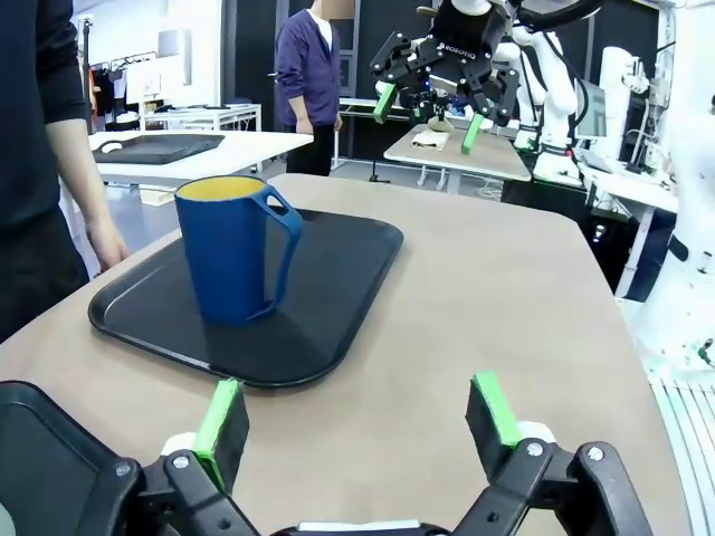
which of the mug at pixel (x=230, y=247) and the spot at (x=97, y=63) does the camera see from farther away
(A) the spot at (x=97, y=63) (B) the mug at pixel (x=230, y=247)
A
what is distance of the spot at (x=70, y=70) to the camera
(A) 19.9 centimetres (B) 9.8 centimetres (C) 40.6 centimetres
C
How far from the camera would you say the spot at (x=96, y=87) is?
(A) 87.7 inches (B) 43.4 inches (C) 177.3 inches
C
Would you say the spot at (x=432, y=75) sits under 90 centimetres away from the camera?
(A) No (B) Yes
B
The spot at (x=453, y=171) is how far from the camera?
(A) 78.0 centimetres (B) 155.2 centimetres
B
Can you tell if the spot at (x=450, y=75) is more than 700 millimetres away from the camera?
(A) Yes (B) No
B
